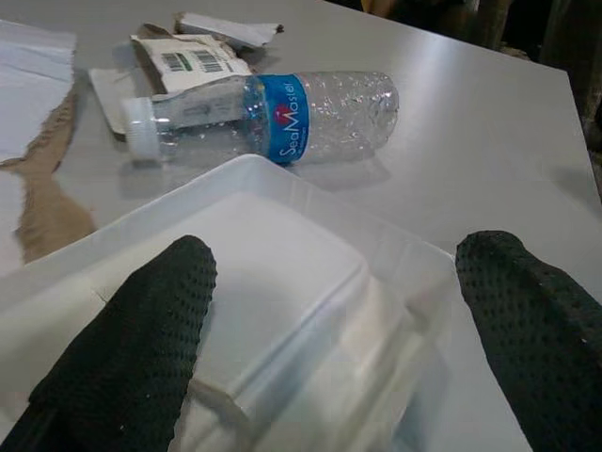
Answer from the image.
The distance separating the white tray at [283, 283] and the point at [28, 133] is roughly 16.3 centimeters.
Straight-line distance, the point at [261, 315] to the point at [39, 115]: 17.5 centimeters.
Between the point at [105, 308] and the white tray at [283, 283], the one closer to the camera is the point at [105, 308].
